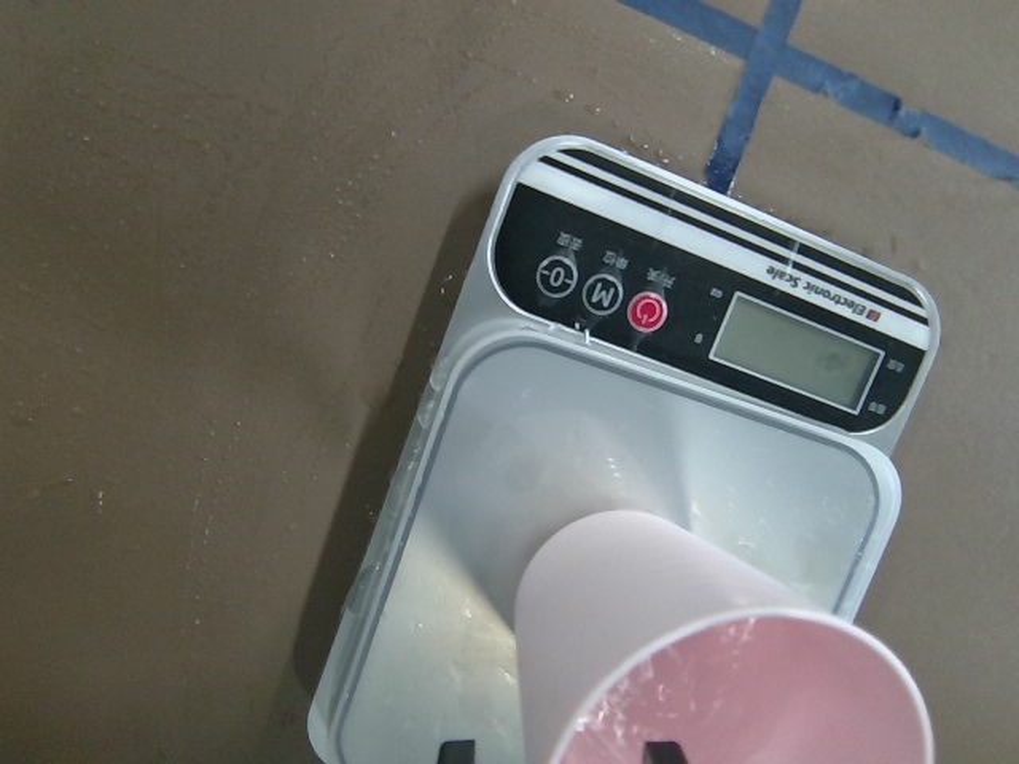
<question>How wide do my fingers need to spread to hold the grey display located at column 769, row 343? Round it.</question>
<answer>around 0.02 meters</answer>
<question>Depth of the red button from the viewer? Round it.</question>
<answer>around 0.22 meters</answer>
